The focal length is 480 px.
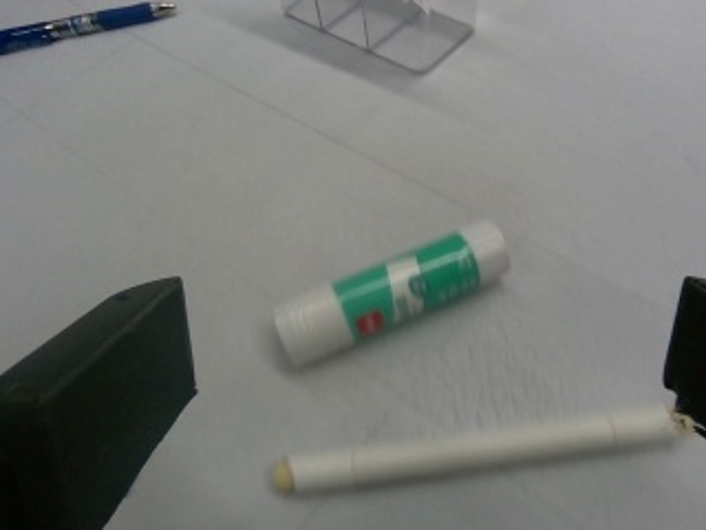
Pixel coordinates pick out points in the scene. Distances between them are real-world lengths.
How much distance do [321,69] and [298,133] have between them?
5.7 cm

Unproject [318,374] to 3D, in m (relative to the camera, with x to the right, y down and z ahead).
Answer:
(-0.014, 0.045, 0.199)

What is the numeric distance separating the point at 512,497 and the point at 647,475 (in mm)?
48

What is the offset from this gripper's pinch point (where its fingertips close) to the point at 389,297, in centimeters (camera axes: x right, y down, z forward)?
(-0.2, 0.6, 7.5)

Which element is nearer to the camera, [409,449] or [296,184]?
[409,449]

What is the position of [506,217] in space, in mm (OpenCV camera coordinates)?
(73, -23, 225)

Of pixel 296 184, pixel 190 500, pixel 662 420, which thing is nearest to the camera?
pixel 662 420

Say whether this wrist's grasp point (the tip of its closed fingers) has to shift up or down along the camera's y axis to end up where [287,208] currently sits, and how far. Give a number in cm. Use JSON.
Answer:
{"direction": "up", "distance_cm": 3.5}

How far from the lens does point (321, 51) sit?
31.1cm

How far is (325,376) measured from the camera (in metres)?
0.198

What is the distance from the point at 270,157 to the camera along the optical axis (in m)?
0.267

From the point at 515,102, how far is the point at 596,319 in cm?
13.5

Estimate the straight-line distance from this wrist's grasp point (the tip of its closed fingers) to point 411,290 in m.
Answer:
0.076

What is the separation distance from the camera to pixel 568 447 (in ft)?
0.534

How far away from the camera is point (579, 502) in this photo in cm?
16.1

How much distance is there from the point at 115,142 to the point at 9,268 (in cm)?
9.1

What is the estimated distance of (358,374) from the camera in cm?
19.6

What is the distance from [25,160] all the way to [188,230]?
0.127 metres

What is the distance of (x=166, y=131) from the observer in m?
0.291

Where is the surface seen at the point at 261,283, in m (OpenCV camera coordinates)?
(-0.042, 0.009, 0.226)

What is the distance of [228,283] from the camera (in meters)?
0.228

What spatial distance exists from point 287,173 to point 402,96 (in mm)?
83

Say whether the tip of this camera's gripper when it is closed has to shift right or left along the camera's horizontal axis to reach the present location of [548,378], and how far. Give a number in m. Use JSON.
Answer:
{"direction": "right", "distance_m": 0.061}

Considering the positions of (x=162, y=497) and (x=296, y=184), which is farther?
(x=296, y=184)

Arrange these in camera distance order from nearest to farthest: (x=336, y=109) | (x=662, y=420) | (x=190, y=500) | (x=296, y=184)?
(x=662, y=420)
(x=190, y=500)
(x=296, y=184)
(x=336, y=109)

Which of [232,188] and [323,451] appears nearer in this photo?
[323,451]

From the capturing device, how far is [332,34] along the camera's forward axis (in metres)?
0.316
